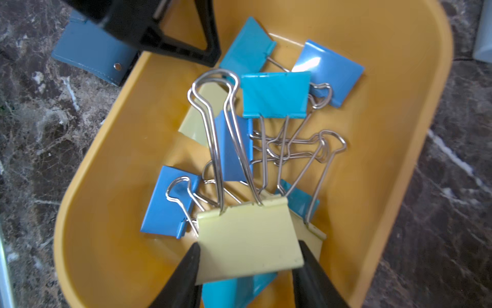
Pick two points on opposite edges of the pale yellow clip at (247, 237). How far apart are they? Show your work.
True size: about 5.0 cm
Opposite edges: (200, 246), (295, 230)
Apparent size = sqrt((295 - 200)^2 + (246 - 230)^2) = 96 px
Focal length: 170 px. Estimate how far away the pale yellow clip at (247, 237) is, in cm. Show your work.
Depth = focal length * true size / apparent size = 170 * 5.0 / 96 = 8.9 cm
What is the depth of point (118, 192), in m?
0.127
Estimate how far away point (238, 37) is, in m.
0.148
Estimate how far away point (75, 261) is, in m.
0.102
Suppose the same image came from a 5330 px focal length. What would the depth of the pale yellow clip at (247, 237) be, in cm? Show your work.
Depth = focal length * true size / apparent size = 5330 * 5.0 / 96 = 277.6 cm
